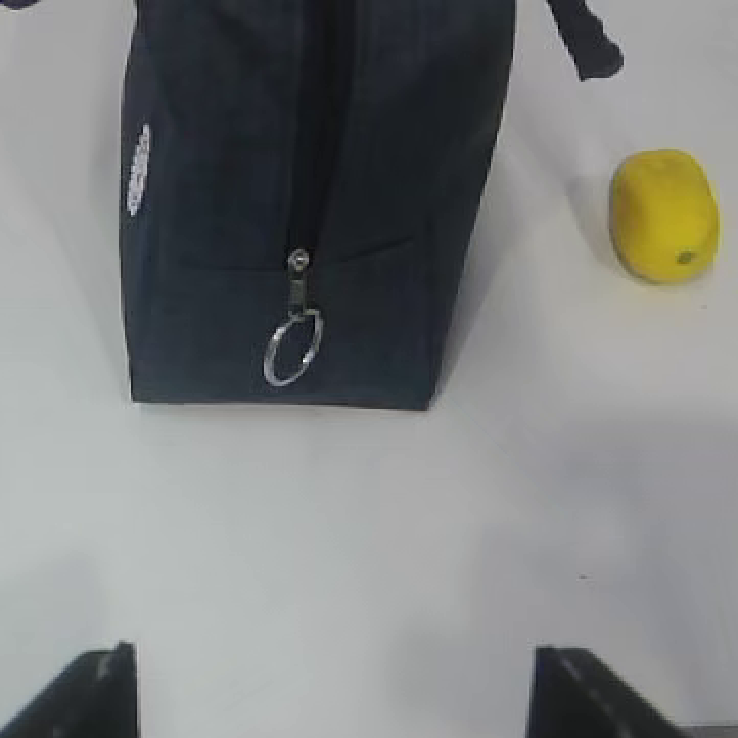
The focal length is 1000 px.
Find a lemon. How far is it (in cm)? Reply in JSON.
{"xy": [663, 199], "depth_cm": 46.8}
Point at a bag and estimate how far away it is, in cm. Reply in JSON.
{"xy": [311, 137], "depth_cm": 31.0}
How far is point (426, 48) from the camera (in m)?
0.301
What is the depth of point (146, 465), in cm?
41.0
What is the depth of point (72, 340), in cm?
44.5
